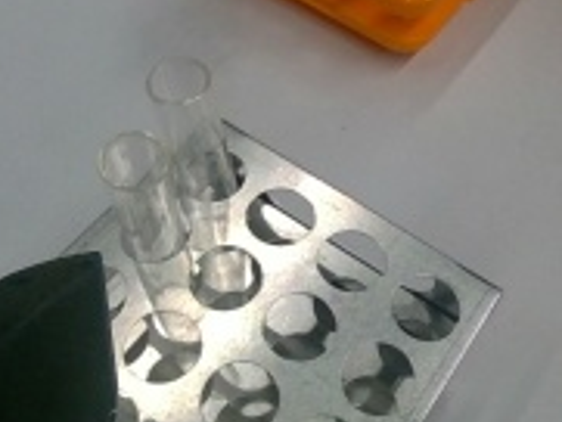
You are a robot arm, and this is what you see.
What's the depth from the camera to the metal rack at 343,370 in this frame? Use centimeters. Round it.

16

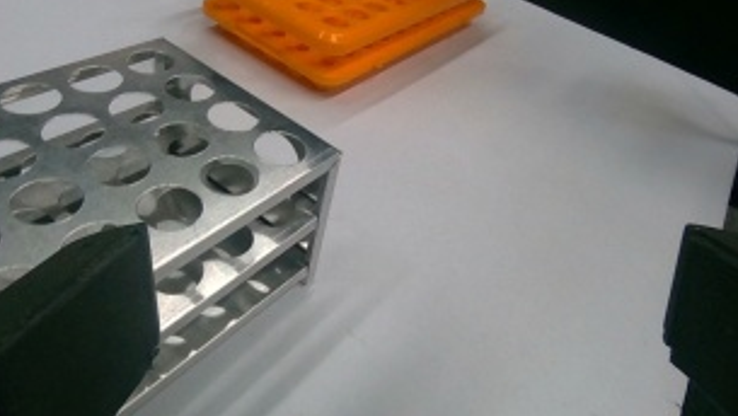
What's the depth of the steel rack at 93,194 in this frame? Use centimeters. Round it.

15

